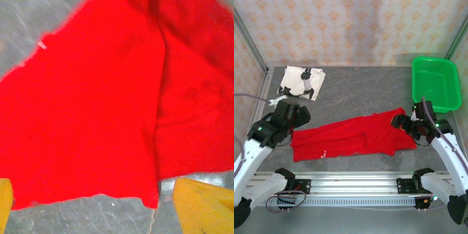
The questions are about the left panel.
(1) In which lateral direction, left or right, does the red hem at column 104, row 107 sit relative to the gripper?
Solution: right
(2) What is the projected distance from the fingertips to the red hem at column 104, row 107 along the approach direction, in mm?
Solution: 139 mm
